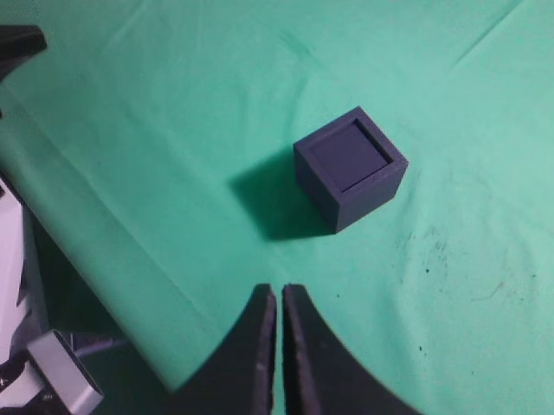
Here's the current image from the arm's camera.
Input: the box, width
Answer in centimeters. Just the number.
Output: 10.6
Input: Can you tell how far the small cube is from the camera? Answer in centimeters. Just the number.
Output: 42.5
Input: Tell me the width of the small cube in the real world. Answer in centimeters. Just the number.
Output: 10.6
